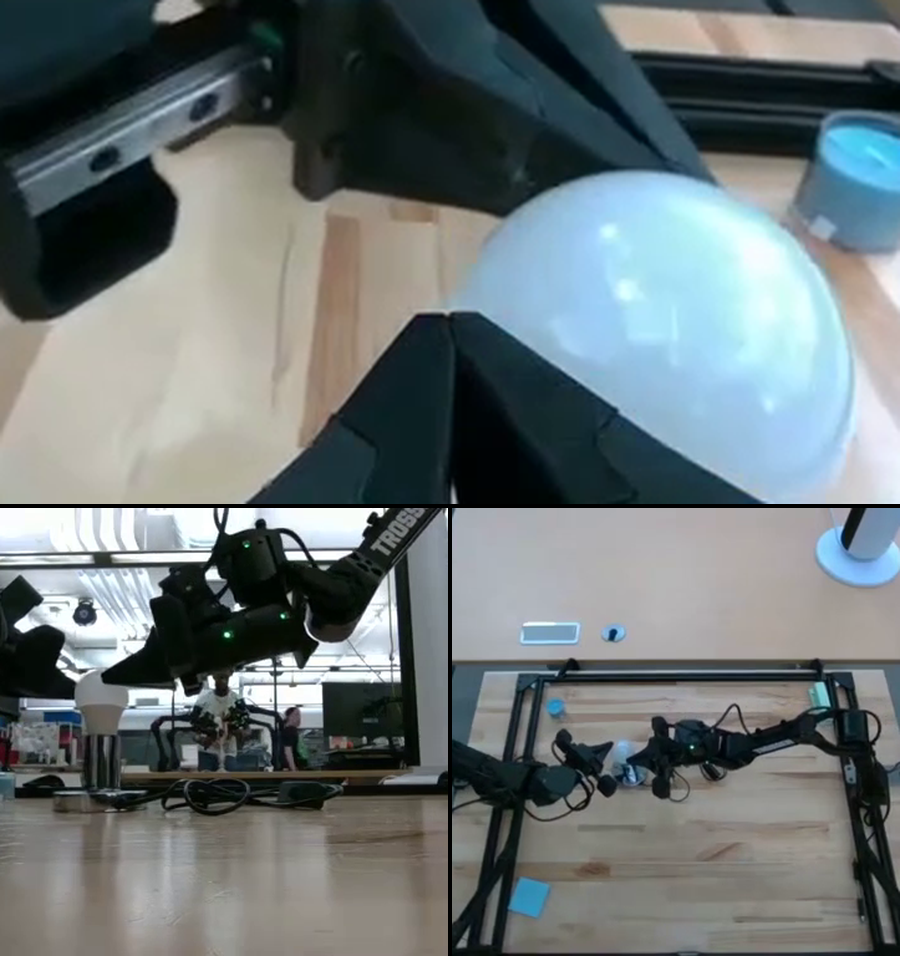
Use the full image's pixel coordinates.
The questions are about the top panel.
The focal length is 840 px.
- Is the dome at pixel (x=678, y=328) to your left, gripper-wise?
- no
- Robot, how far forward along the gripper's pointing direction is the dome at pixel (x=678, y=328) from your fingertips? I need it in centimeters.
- 0.7 cm
